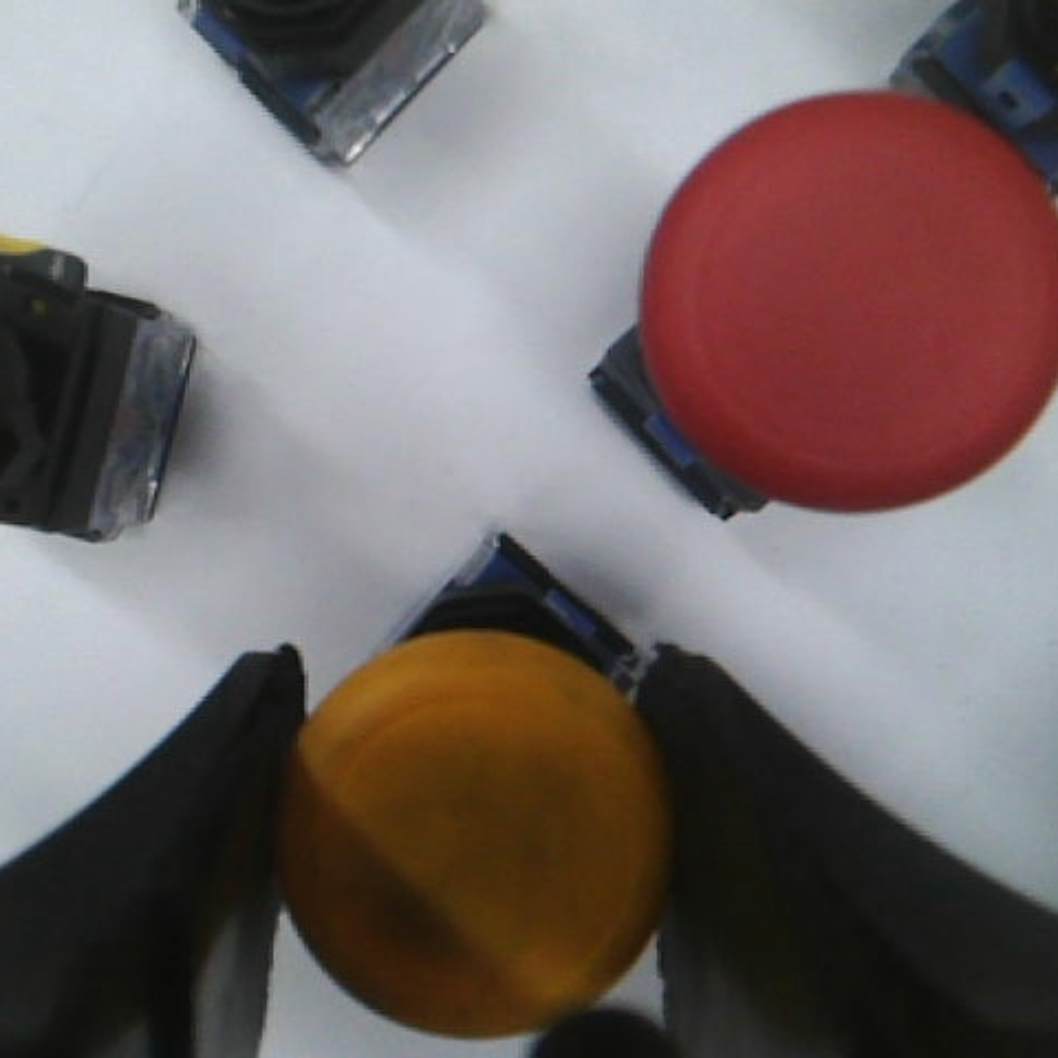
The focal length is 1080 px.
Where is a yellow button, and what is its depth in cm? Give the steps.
Pixel: (477, 834)
Endpoints: (281, 819), (670, 848)
Size in the image = √((670 − 281)² + (848 − 819)²) = 390 px
Real size ≈ 3.8 cm
Depth = focal length × real size / size in the image = 1080 × 3.8 / 390 = 10.5 cm
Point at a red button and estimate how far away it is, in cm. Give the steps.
Pixel: (858, 298)
Endpoints: (858, 91), (858, 512)
Size in the image = 512 − 91 = 421 px
Real size ≈ 3.8 cm
Depth = focal length × real size / size in the image = 1080 × 3.8 / 421 = 9.7 cm
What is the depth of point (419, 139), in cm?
17.6
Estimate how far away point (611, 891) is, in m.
0.101
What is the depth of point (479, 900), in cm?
10.0
